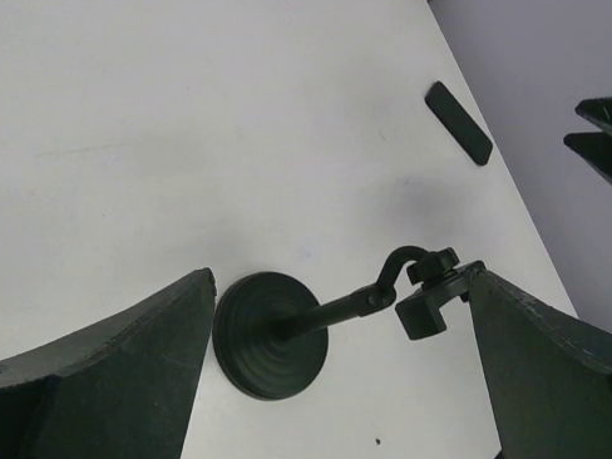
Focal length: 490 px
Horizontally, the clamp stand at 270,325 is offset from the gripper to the left.
